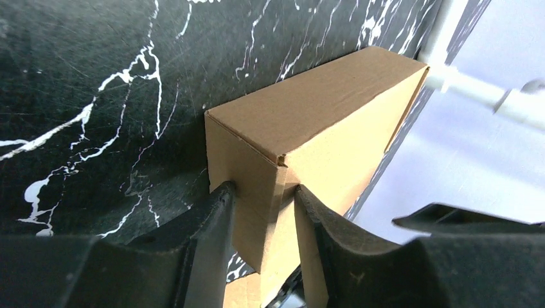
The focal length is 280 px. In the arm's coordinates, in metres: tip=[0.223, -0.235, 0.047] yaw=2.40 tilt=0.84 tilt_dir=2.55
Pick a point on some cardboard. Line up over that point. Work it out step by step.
Cardboard: pixel (305, 131)
Going straight down, the gripper lands at: (263, 189)
Gap right in the picture ≈ 0.018 m
Gap up in the picture ≈ 0.034 m
Picture right, in the arm's axes = (cos(yaw), sin(yaw)) = (cos(2.40), sin(2.40)) = (-0.737, 0.675)
Picture up, in the arm's axes = (-sin(yaw), cos(yaw)) = (-0.675, -0.737)
Move = gap right × picture right + gap up × picture up = 0.018 × (-0.737, 0.675) + 0.034 × (-0.675, -0.737) = (-0.036, -0.013) m
Goal = tip + move = (0.223, -0.235) + (-0.036, -0.013) = (0.187, -0.248) m
Length of the move = √((-0.036)² + (-0.013)²) = 0.038 m
Already lined up (within 0.02 m)? 0.038 ≥ 0.02, so no
